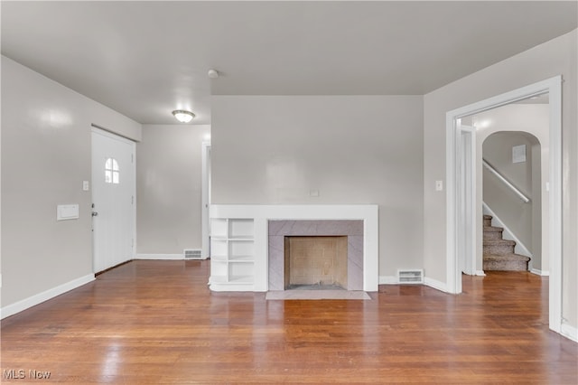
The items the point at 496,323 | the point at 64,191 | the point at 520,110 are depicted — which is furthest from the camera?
the point at 520,110

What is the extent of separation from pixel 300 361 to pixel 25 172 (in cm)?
318

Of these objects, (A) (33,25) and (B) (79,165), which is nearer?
(A) (33,25)

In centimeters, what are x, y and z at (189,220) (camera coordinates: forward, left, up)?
(496, 178, -51)

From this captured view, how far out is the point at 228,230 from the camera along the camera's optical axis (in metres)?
3.47

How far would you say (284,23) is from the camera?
206 centimetres

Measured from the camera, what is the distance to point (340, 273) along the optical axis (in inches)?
138

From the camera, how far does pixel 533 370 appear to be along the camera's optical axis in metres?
1.85

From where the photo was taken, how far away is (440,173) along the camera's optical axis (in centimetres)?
338

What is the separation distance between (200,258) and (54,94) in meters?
3.08

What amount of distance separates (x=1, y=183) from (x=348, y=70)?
11.4 feet

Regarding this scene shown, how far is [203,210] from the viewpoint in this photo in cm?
496

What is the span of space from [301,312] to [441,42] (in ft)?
8.96

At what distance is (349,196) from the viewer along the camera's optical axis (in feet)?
11.7

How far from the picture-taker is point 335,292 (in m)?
3.29

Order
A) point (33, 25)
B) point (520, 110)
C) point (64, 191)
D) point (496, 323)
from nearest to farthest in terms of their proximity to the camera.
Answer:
point (33, 25), point (496, 323), point (64, 191), point (520, 110)

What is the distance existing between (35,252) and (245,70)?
2.86 m

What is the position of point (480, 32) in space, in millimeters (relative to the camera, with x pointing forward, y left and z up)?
(2170, -1502, 1254)

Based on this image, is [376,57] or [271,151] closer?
[376,57]

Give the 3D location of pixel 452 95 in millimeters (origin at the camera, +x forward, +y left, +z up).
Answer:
(3234, -1901, 1132)

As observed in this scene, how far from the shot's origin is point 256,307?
9.43 feet

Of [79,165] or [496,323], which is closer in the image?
[496,323]

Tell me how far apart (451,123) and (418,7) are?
5.78 ft
